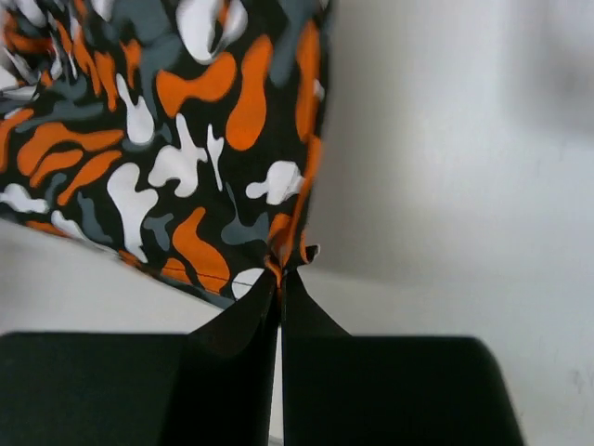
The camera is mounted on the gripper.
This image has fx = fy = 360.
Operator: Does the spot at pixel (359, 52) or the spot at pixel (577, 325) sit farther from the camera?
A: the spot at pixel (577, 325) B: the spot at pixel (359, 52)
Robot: B
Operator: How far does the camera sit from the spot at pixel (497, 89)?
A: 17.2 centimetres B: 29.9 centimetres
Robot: B
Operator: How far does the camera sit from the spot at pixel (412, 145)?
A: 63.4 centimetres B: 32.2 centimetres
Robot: B
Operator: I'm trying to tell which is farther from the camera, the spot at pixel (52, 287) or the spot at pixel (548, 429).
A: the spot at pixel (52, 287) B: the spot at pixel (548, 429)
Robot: A
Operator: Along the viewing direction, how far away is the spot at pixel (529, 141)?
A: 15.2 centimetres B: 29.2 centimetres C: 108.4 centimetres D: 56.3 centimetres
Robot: B
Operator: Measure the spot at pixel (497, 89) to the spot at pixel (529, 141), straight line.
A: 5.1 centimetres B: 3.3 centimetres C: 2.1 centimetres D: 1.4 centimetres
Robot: A
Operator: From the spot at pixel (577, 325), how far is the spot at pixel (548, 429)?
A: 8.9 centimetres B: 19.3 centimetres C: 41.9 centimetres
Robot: A
